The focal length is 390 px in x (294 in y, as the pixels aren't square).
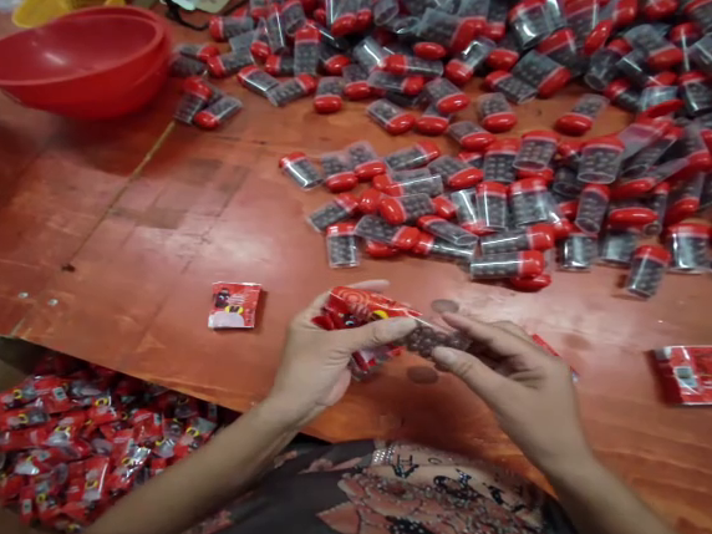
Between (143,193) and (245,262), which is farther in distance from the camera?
(143,193)

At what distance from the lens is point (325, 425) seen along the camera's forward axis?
14.53 inches

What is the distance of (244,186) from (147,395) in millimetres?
497

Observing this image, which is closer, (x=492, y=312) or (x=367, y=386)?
(x=367, y=386)

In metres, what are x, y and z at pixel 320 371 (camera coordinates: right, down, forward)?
(-0.025, 0.096, 0.256)

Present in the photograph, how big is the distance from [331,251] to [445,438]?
29.2 centimetres

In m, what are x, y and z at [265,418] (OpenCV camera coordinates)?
(-0.064, 0.141, 0.253)

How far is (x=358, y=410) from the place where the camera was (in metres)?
0.37

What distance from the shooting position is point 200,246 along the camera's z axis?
0.50 metres

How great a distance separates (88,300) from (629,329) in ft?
2.05

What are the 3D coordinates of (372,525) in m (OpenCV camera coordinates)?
(0.008, 0.166, 0.166)

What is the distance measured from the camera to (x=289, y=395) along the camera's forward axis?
25.3 cm

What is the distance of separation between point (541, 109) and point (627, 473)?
555 mm

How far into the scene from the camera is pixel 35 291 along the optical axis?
1.601 ft

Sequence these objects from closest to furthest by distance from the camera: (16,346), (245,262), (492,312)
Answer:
(492,312), (245,262), (16,346)

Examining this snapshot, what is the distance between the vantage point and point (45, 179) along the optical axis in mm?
584

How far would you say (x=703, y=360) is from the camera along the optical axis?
37.0 cm

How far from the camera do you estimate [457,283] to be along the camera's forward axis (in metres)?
0.44

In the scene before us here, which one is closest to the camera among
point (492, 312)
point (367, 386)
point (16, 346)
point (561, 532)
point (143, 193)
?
point (561, 532)

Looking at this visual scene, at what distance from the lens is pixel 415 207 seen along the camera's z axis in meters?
0.46

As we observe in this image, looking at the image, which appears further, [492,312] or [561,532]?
[492,312]

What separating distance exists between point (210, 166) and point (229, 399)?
1.346 ft

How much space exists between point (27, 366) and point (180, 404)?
339 mm
